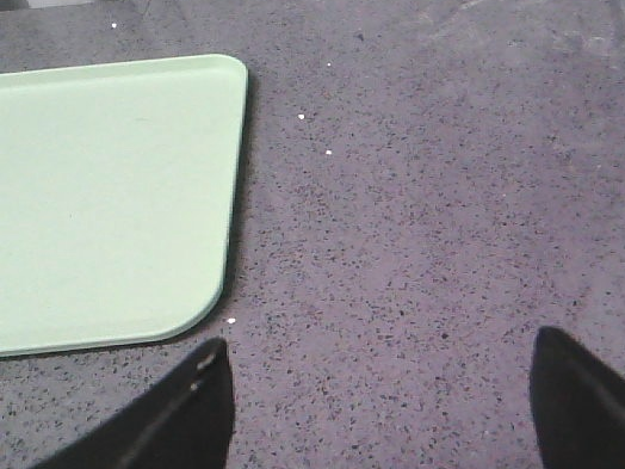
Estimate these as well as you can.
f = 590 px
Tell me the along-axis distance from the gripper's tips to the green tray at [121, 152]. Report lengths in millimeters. About 314 millimeters.
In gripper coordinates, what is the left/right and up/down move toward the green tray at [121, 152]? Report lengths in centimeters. The in-plane displacement from the gripper axis to the green tray at [121, 152] amounts to 19.0 centimeters to the left and 3.5 centimeters down.
